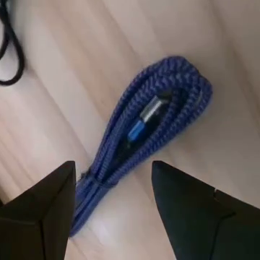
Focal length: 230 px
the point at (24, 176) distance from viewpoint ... 181mm
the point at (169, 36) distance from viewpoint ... 99mm
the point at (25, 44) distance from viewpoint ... 128mm
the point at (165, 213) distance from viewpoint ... 94mm
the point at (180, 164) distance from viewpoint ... 121mm
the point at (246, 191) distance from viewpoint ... 114mm
